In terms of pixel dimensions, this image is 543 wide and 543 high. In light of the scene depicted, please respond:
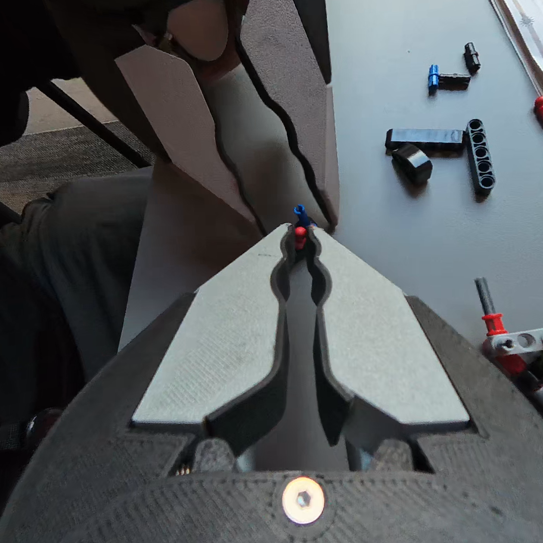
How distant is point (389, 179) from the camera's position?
176mm

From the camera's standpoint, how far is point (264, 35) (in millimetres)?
131

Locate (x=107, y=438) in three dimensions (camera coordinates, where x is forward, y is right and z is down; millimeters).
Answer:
(65, -28, 29)

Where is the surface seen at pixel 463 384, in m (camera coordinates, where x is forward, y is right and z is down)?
(0.069, 0.040, 0.023)

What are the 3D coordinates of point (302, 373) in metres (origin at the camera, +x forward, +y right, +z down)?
(0.164, 0.016, 0.048)

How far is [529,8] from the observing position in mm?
171

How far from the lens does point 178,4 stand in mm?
131

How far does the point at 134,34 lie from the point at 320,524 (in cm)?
15.6

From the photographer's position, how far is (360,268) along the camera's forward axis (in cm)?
10.5

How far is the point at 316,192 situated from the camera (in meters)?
0.159

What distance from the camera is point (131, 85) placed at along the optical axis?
136 mm

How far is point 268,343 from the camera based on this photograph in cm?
8.2

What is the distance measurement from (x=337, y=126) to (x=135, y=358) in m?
0.169

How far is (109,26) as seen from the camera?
0.420 feet
